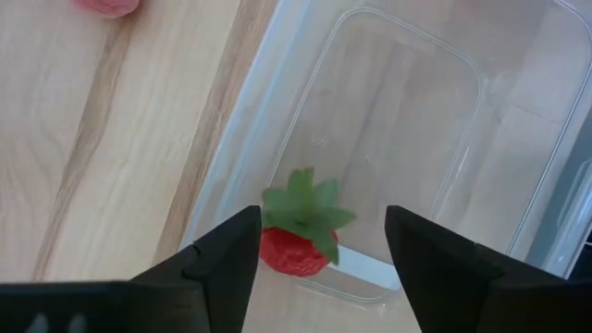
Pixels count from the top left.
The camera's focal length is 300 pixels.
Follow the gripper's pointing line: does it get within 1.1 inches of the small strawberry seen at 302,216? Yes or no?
Yes.
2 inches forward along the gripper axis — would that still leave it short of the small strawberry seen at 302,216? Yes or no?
No.
